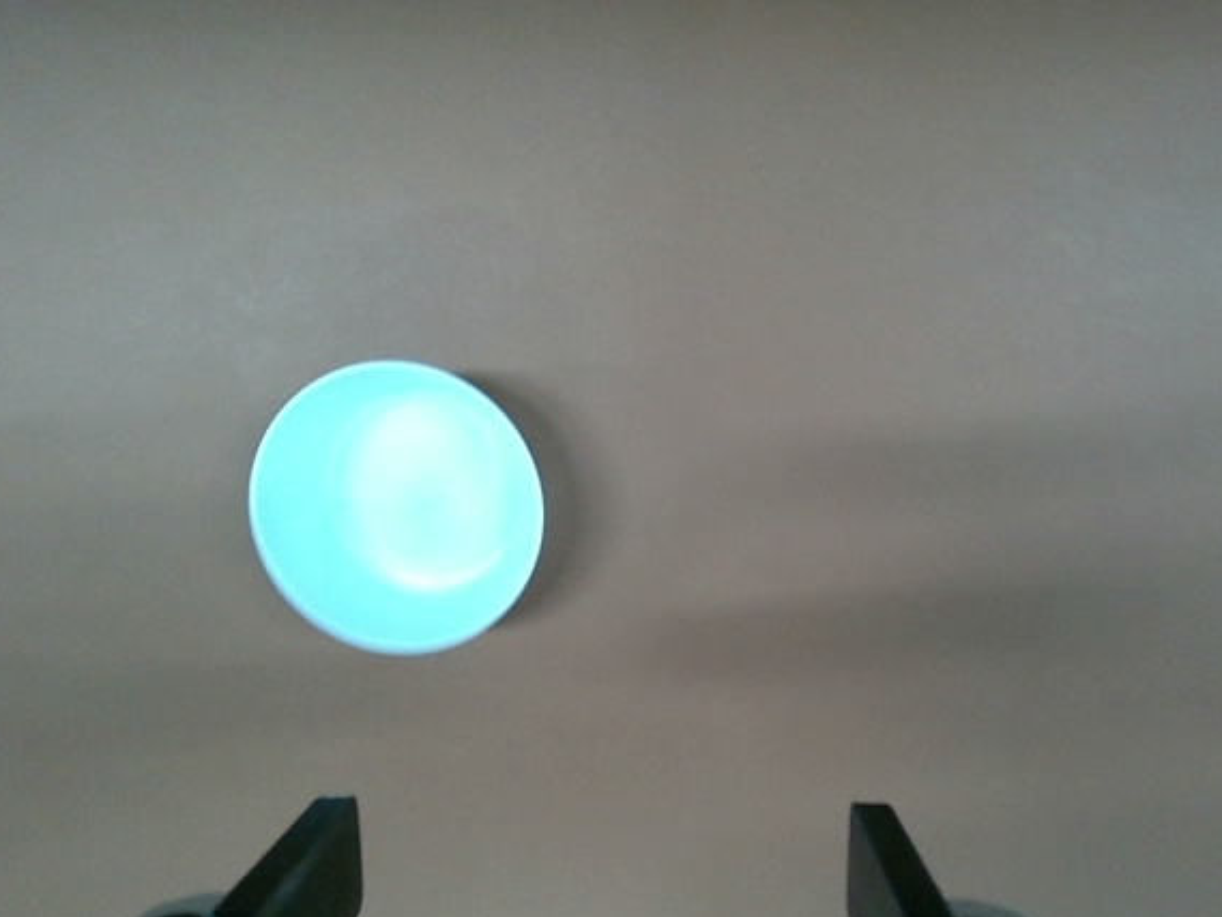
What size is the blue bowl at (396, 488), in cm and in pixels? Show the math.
Actual span ≈ 12.1 cm
Opposite edges: (396, 361), (396, 653)
Apparent span = 653 - 361 = 292 px
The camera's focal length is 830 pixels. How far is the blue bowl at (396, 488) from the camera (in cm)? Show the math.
Depth = focal length × actual span / apparent span = 830 × 12.1 / 292 = 34.4 cm
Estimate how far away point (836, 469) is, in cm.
38.0
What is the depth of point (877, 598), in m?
0.391
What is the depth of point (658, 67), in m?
0.350
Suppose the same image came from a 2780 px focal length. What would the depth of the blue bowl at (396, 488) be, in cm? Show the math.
Depth = focal length × actual span / apparent span = 2780 × 12.1 / 292 = 115.2 cm
